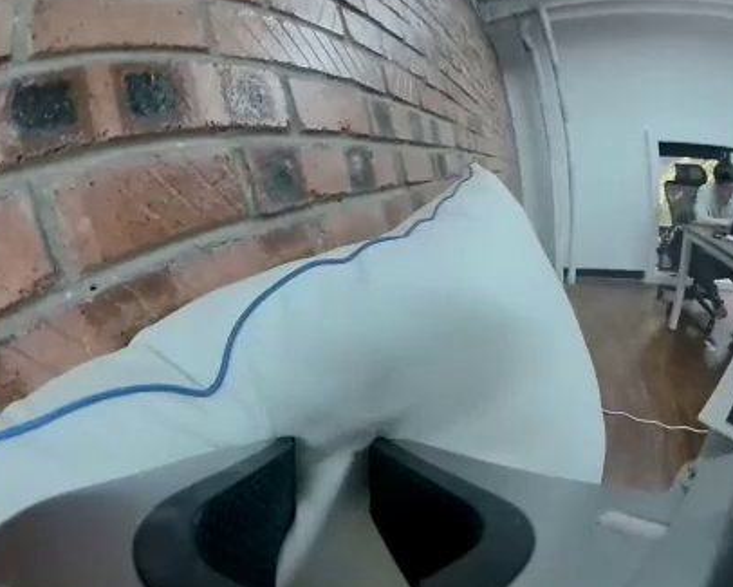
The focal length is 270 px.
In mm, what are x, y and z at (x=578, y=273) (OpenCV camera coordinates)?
(2082, -215, 2382)

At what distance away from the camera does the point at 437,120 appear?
47.2 cm

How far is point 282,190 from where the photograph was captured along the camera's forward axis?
7.59 inches

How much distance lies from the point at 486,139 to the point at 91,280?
113.1 cm

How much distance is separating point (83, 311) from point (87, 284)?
0.014 metres

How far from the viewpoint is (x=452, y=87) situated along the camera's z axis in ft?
1.884

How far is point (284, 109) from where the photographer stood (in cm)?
18.8

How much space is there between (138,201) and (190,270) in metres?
0.048

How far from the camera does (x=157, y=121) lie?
0.113m

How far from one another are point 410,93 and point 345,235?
29.8 centimetres

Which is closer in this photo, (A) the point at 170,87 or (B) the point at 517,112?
(A) the point at 170,87

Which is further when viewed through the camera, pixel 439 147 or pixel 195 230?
pixel 439 147

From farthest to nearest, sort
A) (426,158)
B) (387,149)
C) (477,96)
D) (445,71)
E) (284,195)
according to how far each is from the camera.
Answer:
(477,96)
(445,71)
(426,158)
(387,149)
(284,195)

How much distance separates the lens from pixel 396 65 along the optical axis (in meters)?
0.340

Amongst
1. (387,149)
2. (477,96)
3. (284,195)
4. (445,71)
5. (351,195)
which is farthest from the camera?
(477,96)

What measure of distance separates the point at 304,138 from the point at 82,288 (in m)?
0.193

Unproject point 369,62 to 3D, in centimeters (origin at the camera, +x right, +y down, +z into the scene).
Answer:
(1.2, -28.6, 28.4)

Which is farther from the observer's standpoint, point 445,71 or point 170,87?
point 445,71

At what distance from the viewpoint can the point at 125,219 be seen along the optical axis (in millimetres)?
106

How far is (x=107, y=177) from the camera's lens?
96mm

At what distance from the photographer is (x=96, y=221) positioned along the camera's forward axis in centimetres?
9.3

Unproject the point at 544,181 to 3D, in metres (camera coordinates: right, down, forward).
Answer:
(1.744, -1.090, 2.384)

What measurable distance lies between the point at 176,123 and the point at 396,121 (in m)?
0.294
